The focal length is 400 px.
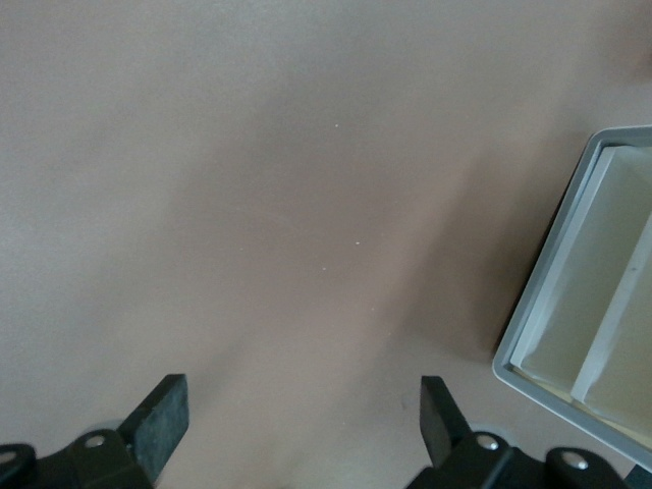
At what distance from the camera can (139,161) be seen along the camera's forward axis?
0.825ft

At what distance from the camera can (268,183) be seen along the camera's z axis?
0.29 m

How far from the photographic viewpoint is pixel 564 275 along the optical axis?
409mm

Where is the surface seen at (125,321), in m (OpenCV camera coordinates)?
(-0.141, 0.050, 0.273)

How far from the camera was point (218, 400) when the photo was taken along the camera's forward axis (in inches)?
12.48

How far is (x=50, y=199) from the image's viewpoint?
0.778 ft

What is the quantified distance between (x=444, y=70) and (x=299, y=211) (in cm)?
17.0

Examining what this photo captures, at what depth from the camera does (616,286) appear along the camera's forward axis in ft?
1.20

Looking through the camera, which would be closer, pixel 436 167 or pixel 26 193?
pixel 26 193

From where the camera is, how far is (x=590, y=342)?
0.37m

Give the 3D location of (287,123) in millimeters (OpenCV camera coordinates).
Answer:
(-30, -90, 284)

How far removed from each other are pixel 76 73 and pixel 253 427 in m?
0.29

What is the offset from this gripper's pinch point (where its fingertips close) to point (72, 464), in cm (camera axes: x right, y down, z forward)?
(-5.3, -0.9, -6.8)

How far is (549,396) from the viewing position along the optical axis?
0.37 meters

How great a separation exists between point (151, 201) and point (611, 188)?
43.1cm

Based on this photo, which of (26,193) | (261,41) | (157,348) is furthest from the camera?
(157,348)

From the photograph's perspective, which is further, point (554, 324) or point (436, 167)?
point (554, 324)

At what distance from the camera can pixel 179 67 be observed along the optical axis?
24.7 centimetres

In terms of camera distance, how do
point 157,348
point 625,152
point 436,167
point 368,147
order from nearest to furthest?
point 157,348, point 368,147, point 436,167, point 625,152

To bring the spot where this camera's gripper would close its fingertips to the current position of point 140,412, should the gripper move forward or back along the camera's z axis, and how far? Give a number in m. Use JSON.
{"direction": "back", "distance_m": 0.043}

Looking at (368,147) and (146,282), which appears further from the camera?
(368,147)

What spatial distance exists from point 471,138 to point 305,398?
0.28m

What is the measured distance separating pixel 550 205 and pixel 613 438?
22.4 centimetres

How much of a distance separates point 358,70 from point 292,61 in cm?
5.1

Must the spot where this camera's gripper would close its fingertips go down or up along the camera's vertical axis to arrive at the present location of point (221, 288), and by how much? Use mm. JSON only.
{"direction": "up", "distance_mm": 32}

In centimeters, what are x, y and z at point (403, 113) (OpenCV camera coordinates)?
(6.1, -11.0, 32.0)

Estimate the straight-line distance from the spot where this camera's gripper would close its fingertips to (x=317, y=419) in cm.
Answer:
22.0
